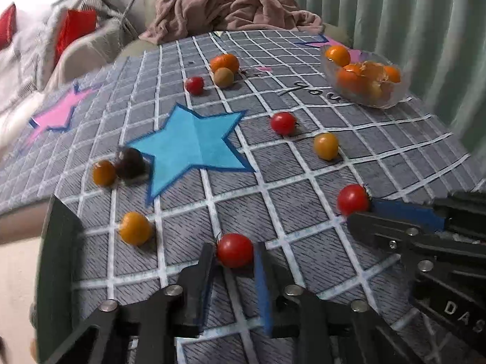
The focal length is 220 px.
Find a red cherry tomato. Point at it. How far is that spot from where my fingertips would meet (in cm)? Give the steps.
Where the fingertips would meet: at (234, 250), depth ≈ 13.1 cm
Red cherry tomato: at (235, 250), depth ≈ 11.5 cm
Ahead = object depth - fingertip depth = 11.5 - 13.1 = -1.6 cm
Right of the fingertips ≈ 0.1 cm
Down from the fingertips ≈ -0.4 cm
Total distance = √(ahead² + right² + down²) = √((-1.6)² + 0.1² + (-0.4)²) = 1.7 cm
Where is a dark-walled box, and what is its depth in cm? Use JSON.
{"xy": [57, 234], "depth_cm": 11.9}
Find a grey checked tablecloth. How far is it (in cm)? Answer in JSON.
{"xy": [303, 182], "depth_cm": 15.7}
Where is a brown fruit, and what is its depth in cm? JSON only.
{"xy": [223, 78], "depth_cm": 23.6}
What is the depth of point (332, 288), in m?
0.112
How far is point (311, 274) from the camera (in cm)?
11.9
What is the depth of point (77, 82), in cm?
36.7
